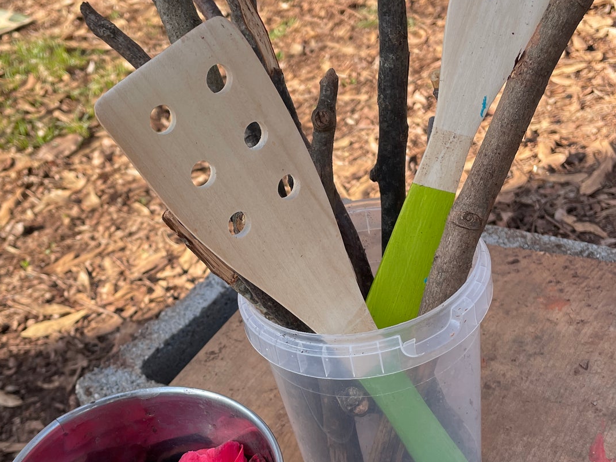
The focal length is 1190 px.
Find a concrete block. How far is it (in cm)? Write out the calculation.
Position in the image: (163, 343)
Edges: (83, 404), (233, 291)
Apparent span = sqrt((233 - 83)^2 + (404 - 291)^2) = 188 px
Actual span ≈ 13.8 cm
Depth = focal length * actual span / apparent span = 1190 * 13.8 / 188 = 87.4 cm
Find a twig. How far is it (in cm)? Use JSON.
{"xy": [387, 36], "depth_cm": 56.9}
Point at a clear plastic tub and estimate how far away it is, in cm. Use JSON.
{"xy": [386, 399], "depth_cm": 56.9}
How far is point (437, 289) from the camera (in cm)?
56.5
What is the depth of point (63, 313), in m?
1.19
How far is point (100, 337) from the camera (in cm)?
114.6
